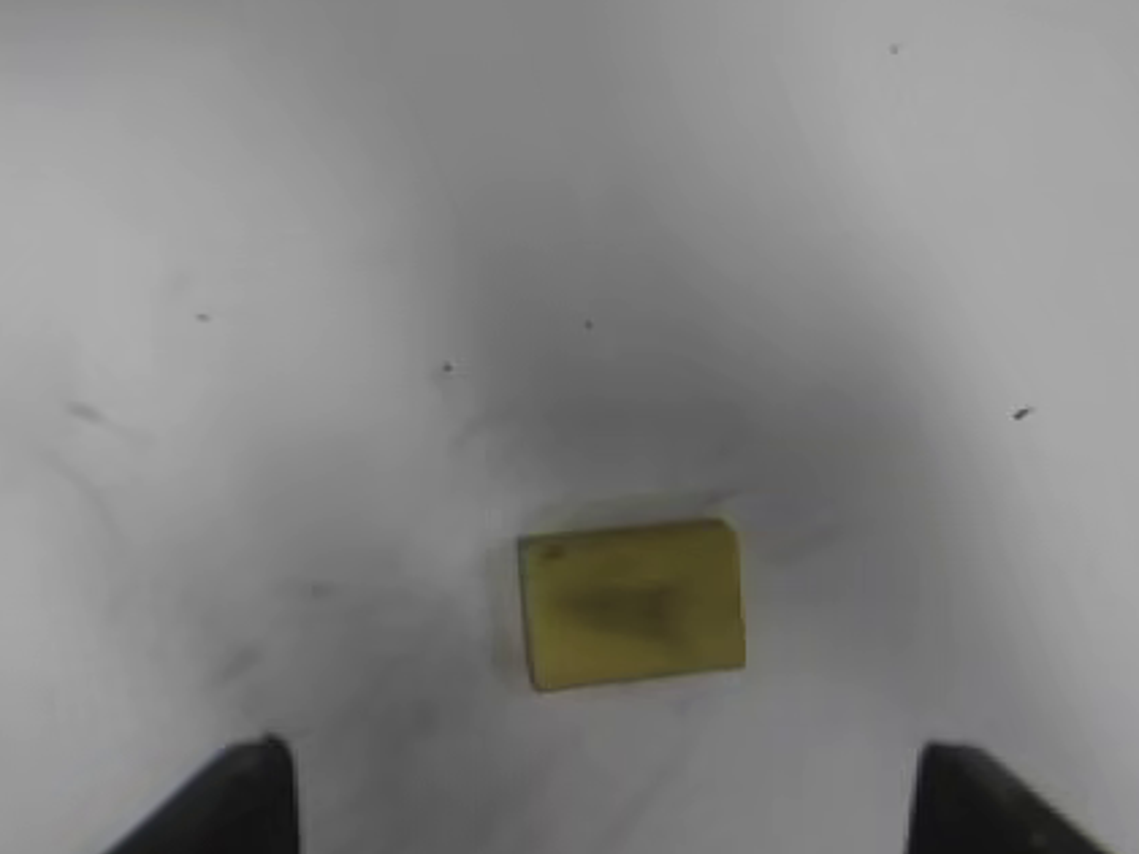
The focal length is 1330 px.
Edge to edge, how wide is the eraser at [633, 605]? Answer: 0.023m.
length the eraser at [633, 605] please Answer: 0.033m.
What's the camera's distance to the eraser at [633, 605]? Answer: 0.192m.
